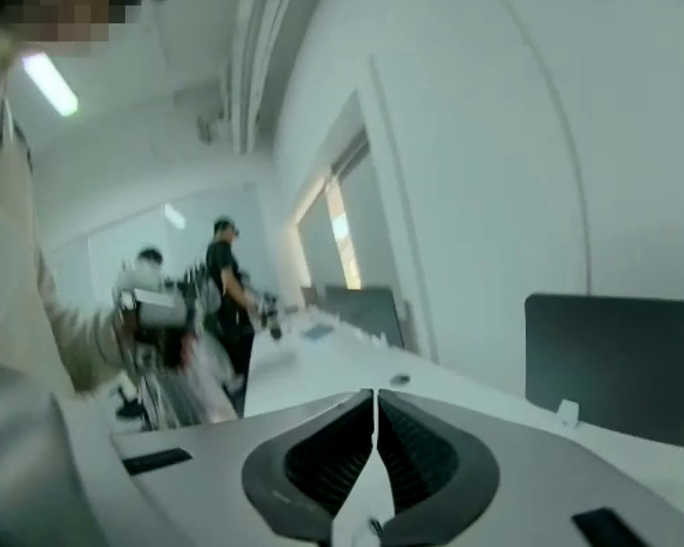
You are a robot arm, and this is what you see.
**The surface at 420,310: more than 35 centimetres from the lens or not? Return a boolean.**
True

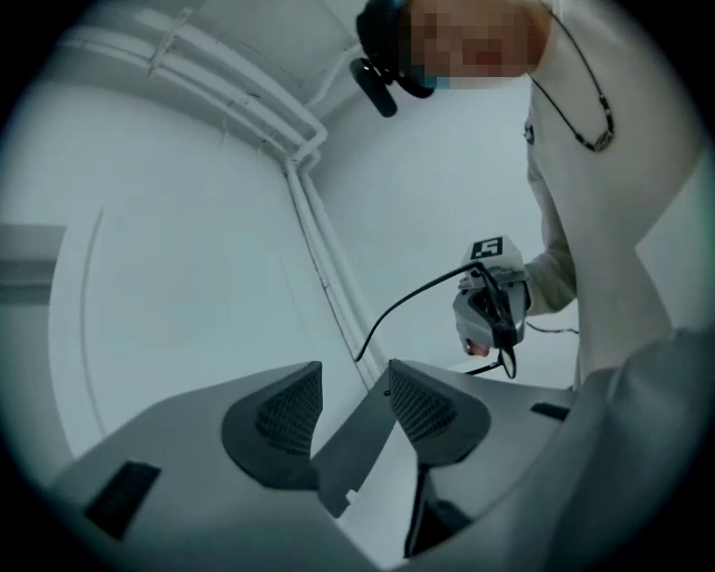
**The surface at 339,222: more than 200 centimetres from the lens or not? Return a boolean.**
False

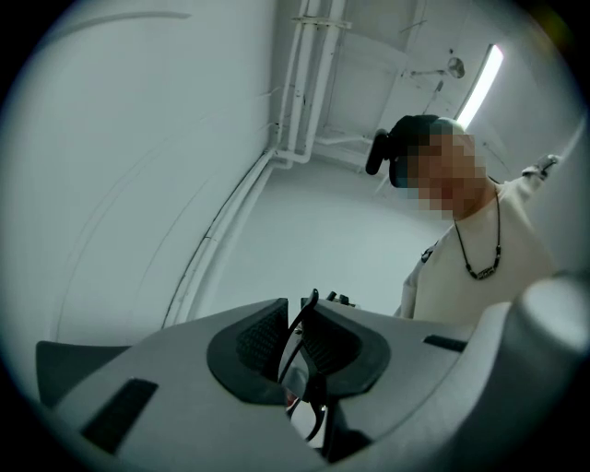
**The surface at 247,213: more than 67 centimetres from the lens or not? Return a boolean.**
True

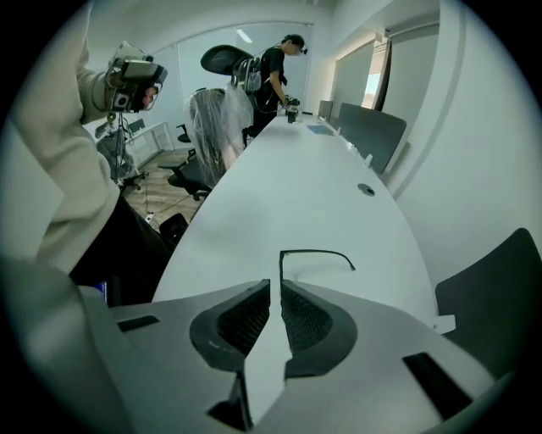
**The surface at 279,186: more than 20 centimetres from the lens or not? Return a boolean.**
True

